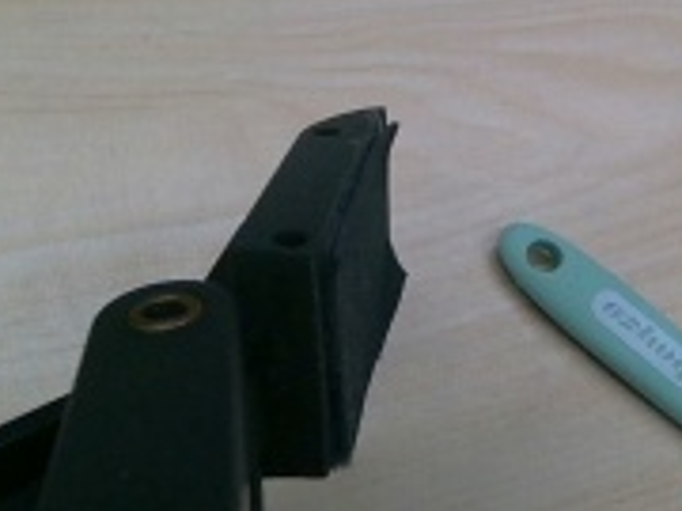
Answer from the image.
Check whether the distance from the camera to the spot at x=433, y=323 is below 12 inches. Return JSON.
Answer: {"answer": true}
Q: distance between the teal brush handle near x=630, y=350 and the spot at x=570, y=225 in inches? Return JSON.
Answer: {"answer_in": 1.2}
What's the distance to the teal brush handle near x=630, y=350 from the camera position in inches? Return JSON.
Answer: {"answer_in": 5.7}
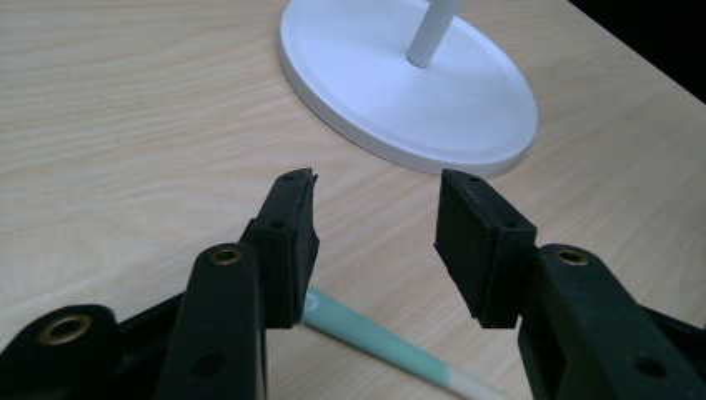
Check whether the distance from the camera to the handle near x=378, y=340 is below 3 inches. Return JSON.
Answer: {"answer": false}
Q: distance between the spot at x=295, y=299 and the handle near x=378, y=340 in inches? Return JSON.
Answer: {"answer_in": 3.1}
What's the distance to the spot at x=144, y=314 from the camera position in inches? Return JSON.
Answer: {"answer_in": 2.7}
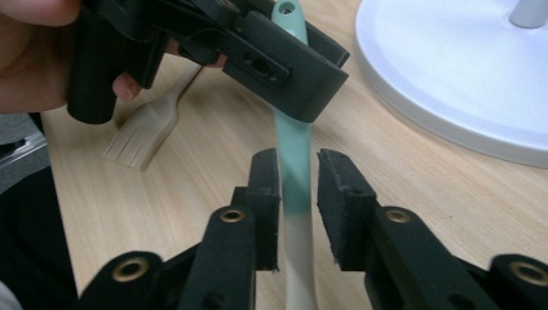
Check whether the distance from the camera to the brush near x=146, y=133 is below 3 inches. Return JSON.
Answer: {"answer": false}
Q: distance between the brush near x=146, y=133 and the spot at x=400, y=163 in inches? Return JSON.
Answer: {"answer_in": 6.0}
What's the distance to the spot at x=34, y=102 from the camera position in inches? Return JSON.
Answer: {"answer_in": 6.1}
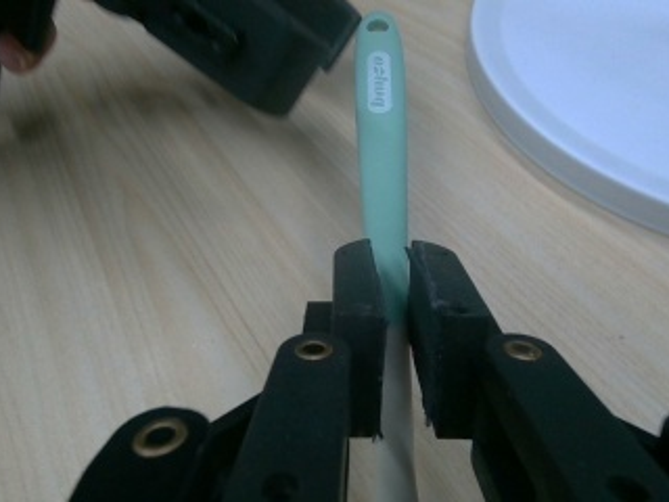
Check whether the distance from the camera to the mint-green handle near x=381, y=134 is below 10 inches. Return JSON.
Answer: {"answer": true}
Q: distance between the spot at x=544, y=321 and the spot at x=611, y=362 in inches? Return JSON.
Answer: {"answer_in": 0.8}
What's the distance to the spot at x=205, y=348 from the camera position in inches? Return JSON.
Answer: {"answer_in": 5.4}
